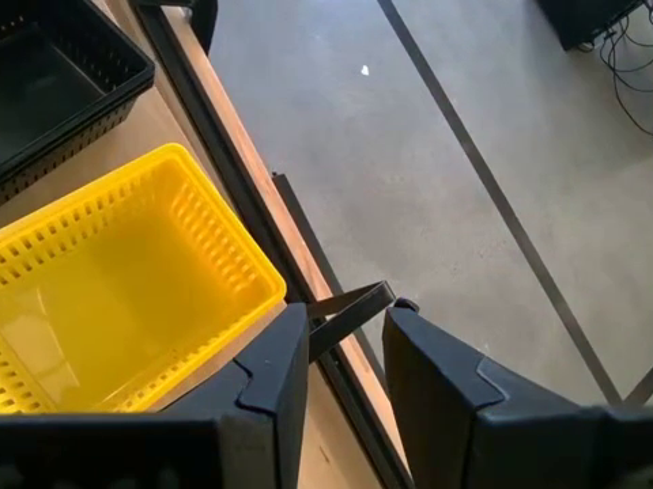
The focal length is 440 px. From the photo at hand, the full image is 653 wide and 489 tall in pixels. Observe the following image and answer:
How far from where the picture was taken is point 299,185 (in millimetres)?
1450

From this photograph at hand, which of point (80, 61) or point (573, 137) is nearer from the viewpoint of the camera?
point (80, 61)

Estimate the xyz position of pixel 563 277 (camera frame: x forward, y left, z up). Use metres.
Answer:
(1.829, -0.964, -0.136)

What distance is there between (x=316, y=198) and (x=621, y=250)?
1490 mm

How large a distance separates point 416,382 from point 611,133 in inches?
105.90

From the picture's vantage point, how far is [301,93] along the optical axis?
155.6 centimetres

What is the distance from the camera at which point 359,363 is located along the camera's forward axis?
15.40 inches

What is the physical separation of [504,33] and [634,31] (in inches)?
43.35

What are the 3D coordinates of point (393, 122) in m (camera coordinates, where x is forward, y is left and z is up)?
(1.697, -0.255, 0.465)

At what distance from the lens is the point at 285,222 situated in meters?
0.399

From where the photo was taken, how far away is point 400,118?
1719mm

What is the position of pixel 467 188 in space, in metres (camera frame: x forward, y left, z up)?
(1.754, -0.550, 0.221)

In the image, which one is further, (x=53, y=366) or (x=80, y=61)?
(x=80, y=61)

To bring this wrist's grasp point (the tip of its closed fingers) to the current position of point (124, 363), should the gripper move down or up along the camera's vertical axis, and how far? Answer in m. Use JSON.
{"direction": "down", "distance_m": 0.062}

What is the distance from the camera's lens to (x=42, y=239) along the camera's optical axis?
9.93 inches

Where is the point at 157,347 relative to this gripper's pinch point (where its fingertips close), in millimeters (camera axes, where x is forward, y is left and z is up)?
(192, 124, -53)

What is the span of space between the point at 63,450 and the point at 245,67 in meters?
1.604

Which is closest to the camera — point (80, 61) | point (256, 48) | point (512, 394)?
point (512, 394)

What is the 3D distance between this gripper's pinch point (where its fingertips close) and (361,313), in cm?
9.9

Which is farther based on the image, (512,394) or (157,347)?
(157,347)

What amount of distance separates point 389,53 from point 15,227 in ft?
5.912

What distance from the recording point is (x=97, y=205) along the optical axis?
26.7cm

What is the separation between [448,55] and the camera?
6.391ft

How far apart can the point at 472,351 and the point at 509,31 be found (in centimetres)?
252.6

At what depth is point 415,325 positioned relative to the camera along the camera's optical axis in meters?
0.092

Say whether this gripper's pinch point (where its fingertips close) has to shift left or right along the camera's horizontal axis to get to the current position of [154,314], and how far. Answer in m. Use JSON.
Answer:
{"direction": "left", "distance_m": 0.128}

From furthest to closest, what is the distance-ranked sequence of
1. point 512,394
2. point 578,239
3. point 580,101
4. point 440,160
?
1. point 580,101
2. point 578,239
3. point 440,160
4. point 512,394
